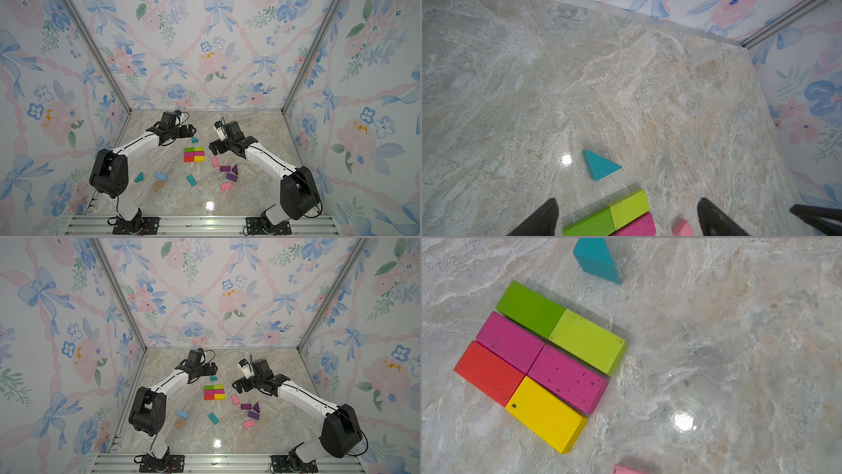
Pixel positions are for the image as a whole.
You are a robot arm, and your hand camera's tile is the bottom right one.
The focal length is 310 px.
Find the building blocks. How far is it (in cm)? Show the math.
Position in the image: (541, 363)
Edge pixels: (534, 360), (600, 398)
Size in pixels = sqrt((600 - 534)^2 + (398 - 360)^2) = 76 px
True size ≈ 6.4 cm
Distance from the camera = focal length * true size / size in pixels = 310 * 6.4 / 76 = 26.1 cm
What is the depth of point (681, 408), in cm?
25.2
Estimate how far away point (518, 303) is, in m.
0.280
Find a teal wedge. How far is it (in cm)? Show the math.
Position in the image: (595, 255)
Edge pixels: (576, 260), (607, 247)
Size in pixels = sqrt((607 - 576)^2 + (260 - 247)^2) = 34 px
True size ≈ 3.0 cm
Distance from the camera = focal length * true size / size in pixels = 310 * 3.0 / 34 = 27.4 cm
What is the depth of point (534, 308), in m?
0.276
